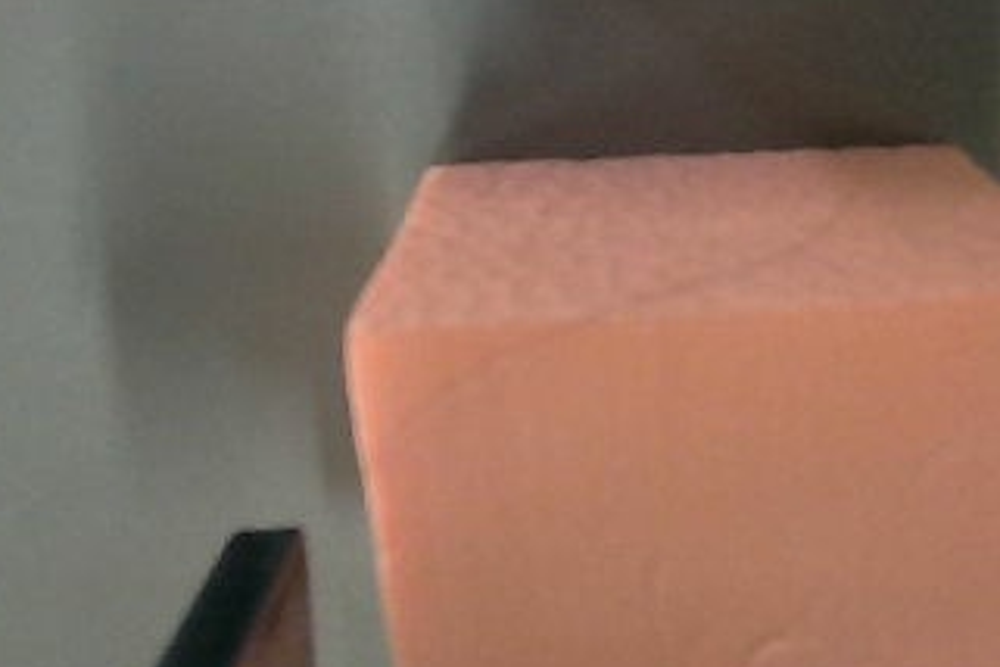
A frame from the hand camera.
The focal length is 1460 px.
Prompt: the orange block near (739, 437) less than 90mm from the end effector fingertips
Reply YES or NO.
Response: YES

